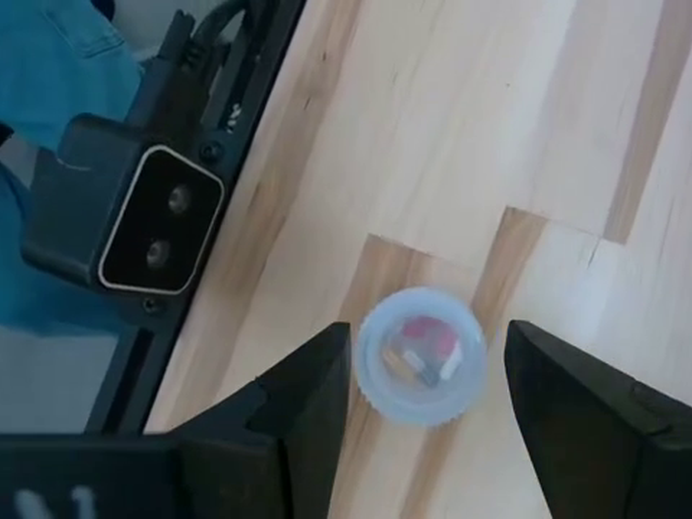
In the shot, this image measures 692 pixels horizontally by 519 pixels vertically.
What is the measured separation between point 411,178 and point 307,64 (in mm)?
61

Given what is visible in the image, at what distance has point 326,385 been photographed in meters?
0.076

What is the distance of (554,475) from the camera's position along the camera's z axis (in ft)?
0.258

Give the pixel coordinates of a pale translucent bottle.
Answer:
(415,353)

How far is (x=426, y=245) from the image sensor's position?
0.167m

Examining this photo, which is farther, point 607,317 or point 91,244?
point 607,317

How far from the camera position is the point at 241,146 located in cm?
18.2

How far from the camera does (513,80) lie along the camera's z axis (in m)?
0.167

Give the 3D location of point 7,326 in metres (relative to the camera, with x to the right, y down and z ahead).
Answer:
(-0.407, 0.081, 0.598)

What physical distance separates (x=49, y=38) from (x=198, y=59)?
471mm

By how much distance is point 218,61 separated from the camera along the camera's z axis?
164 mm

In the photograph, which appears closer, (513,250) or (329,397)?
(329,397)

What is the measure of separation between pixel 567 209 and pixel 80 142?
0.153 metres

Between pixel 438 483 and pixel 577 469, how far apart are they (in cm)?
9.8

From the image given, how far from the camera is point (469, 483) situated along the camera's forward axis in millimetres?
157

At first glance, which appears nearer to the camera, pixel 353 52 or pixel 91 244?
pixel 91 244

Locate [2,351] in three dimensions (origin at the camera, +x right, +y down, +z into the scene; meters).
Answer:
(-0.697, 0.187, 1.008)

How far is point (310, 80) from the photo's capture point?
181mm
